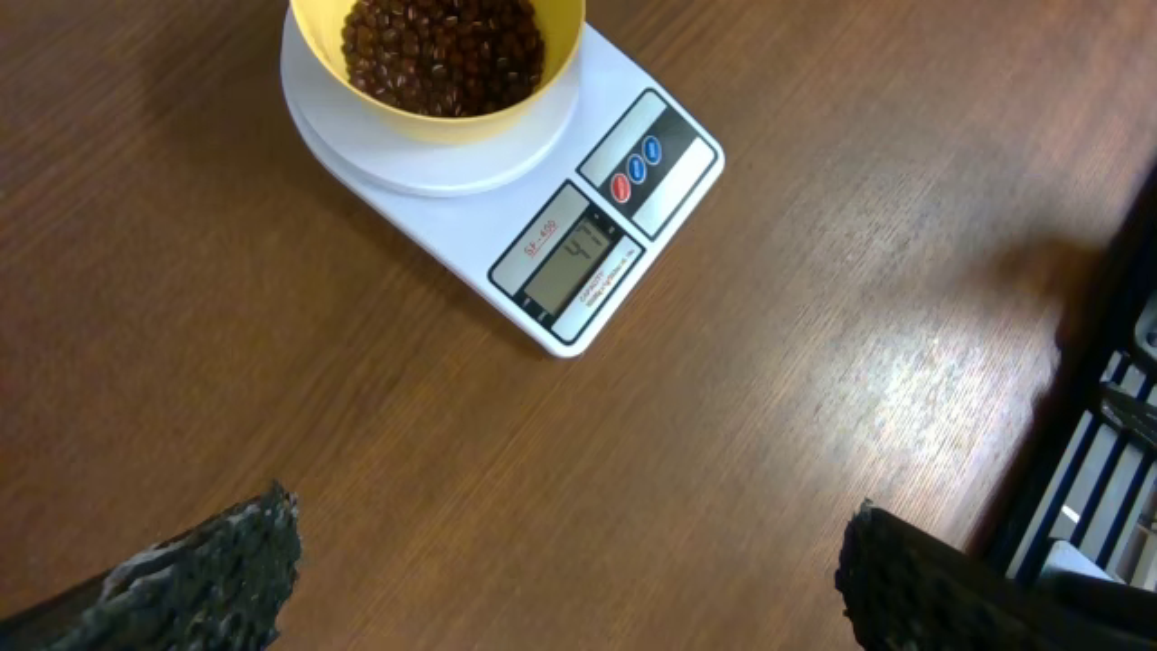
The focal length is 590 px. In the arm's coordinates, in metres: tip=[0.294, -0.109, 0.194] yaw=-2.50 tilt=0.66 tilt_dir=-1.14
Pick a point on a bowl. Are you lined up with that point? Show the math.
Bowl: at (483, 125)
Going straight down, the gripper lands at: (510, 467)
Error right in the picture ≈ -0.019 m
Error up in the picture ≈ 0.144 m
Picture right, in the arm's axes = (cos(yaw), sin(yaw)) = (cos(-2.50), sin(-2.50)) = (-0.801, -0.598)
Picture up, in the arm's axes = (-sin(yaw), cos(yaw)) = (0.598, -0.801)
Move = error right × picture right + error up × picture up = -0.019 × (-0.801, -0.598) + 0.144 × (0.598, -0.801) = (0.101, -0.104) m
New position = tip + move = (0.294, -0.109) + (0.101, -0.104) = (0.395, -0.213) m
Distance to move = √(0.101² + (-0.104)²) = 0.145 m
Lined up (within 0.02 m)? 0.145 ≥ 0.02, so no
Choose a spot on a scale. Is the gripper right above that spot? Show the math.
Scale: at (548, 208)
Going straight down, the gripper lands at: (510, 467)
Error right in the picture ≈ 0.014 m
Error up in the picture ≈ 0.129 m
Picture right, in the arm's axes = (cos(yaw), sin(yaw)) = (cos(-2.50), sin(-2.50)) = (-0.801, -0.598)
Picture up, in the arm's axes = (-sin(yaw), cos(yaw)) = (0.598, -0.801)
Move = error right × picture right + error up × picture up = 0.014 × (-0.801, -0.598) + 0.129 × (0.598, -0.801) = (0.066, -0.112) m
New position = tip + move = (0.294, -0.109) + (0.066, -0.112) = (0.360, -0.221) m
Distance to move = √(0.066² + (-0.112)²) = 0.130 m
Lined up (within 0.02 m)? 0.130 ≥ 0.02, so no
